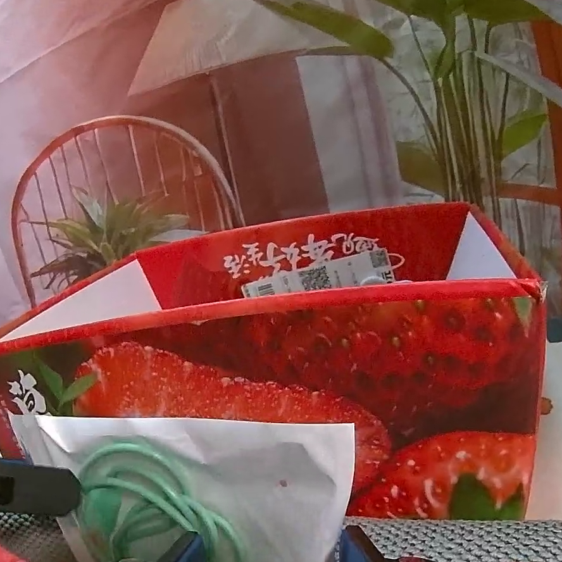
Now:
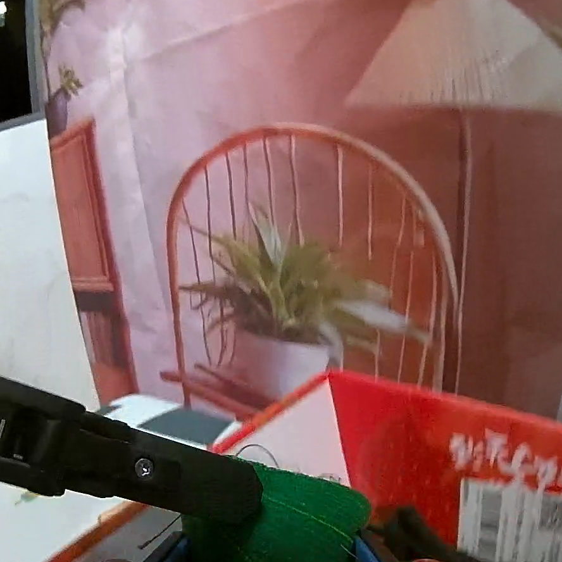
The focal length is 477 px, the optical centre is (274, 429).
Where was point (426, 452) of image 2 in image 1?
[213, 278]
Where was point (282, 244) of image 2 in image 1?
[103, 210]
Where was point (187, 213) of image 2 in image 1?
[26, 212]
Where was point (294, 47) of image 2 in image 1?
[85, 63]
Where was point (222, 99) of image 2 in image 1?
[38, 116]
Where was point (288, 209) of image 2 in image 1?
[101, 183]
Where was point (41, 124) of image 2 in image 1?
out of view
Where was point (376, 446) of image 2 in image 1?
[183, 289]
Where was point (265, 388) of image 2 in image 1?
hidden
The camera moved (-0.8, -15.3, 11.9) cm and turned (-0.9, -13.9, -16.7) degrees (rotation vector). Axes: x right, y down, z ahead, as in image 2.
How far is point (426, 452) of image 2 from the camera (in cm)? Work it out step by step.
In image 1: (213, 278)
Lens distortion: too large to triangulate
Depth by eye: about 28.7 cm
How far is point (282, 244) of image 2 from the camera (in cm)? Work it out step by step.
In image 1: (103, 210)
Lens distortion: too large to triangulate
Depth by eye: about 52.0 cm
